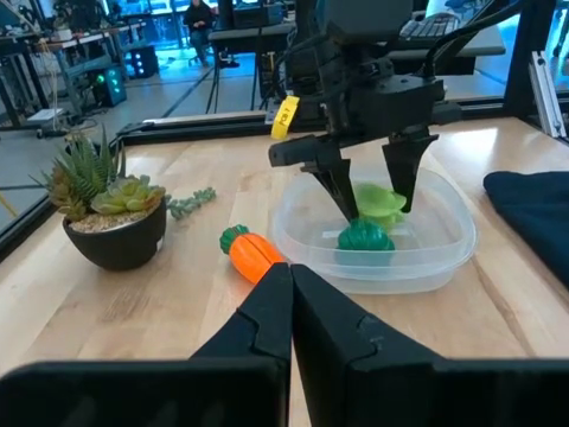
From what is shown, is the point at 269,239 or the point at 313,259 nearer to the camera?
the point at 313,259

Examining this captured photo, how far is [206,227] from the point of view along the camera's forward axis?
0.448 metres

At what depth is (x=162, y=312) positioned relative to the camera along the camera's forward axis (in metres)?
0.327

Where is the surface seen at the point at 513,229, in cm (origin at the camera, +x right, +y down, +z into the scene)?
(23.0, 1.6, 40.0)

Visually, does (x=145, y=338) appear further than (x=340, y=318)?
Yes

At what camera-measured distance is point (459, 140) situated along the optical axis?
62.6cm

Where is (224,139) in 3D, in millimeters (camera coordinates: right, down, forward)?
(-115, -140, 725)

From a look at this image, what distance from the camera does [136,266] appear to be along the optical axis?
383 millimetres

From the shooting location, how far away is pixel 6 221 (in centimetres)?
235.7

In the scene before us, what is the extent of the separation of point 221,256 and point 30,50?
14.082 feet

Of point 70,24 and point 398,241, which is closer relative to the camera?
point 398,241

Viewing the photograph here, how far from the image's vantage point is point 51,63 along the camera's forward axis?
3804 millimetres

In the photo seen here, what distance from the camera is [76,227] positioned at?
35.2 centimetres

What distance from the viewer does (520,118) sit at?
0.692 meters

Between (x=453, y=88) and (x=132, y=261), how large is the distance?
808mm

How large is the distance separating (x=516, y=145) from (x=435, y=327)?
16.41 inches

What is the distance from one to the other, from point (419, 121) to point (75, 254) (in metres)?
0.380

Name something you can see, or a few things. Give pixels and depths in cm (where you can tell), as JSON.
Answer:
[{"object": "clear tupperware", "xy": [445, 254]}, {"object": "small grey-green sprig", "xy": [186, 202], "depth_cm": 48.7}, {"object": "spiky potted plant", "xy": [107, 214], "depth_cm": 36.4}, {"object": "orange carrot", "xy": [253, 252], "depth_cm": 34.0}]
